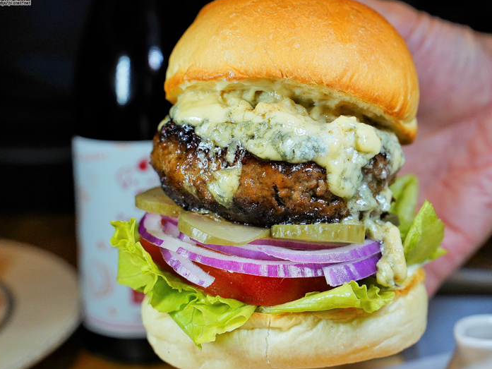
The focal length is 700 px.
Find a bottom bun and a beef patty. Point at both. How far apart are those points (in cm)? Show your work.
Bottom bun: pixel (295, 337), depth ≈ 25.2 cm
Beef patty: pixel (257, 182), depth ≈ 24.7 cm
Offset across the image ≈ 5.7 cm
Depth offset = 25.2 - 24.7 = 0.5 cm
Distance = √(offset across the image² + depth offset²) = √(5.7² + 0.5²) = 5.7 cm
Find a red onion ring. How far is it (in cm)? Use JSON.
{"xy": [261, 266], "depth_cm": 24.8}
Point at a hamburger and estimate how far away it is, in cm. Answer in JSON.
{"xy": [284, 190], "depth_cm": 24.8}
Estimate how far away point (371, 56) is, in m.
0.254
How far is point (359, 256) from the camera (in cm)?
25.7
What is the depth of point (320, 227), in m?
0.251
